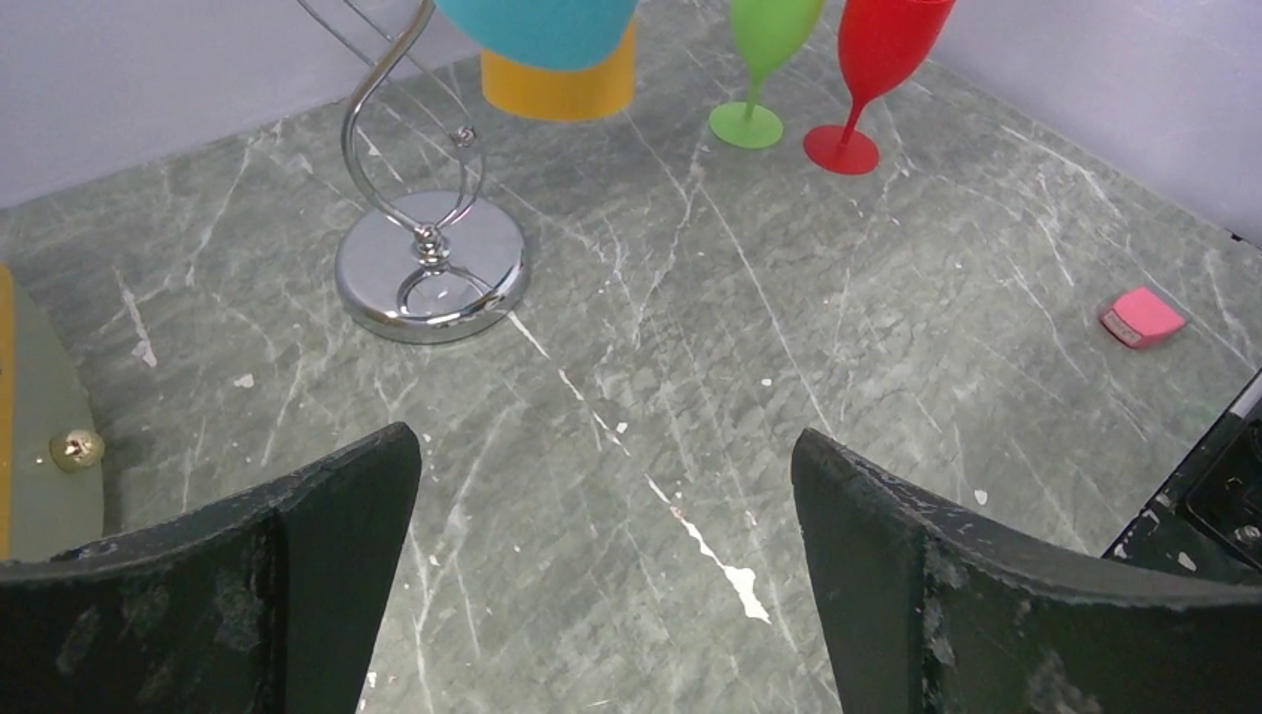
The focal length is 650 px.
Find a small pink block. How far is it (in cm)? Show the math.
Pixel: (1142, 320)
Endpoints: (1120, 342), (1161, 301)
Apparent size = sqrt((1161 - 1120)**2 + (342 - 301)**2) = 58 px
Physical size ~ 4.7 cm
Distance from the camera = focal length * physical size / apparent size = 650 * 4.7 / 58 = 52.7 cm
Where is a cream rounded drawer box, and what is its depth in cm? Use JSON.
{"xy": [49, 442], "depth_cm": 32.9}
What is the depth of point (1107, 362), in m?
0.50
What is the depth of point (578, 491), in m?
0.41
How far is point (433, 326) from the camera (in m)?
0.46
